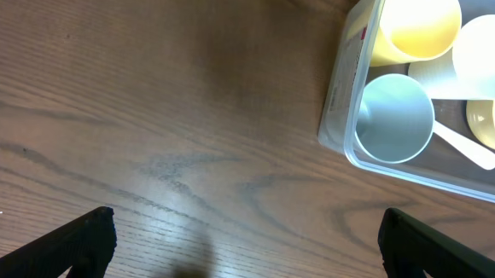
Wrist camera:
Q: How should the jaws travel relative to themselves to get to the yellow cup at 421,20 (m)? Count right and up and forward as positive.
A: [0.168, 0.046, 0.207]
Q: How far ahead along the tool axis is the container at 441,170 from the TCP (m)?
A: 0.206
Q: Camera view: the container at 441,170 left or right of the gripper?
A: right
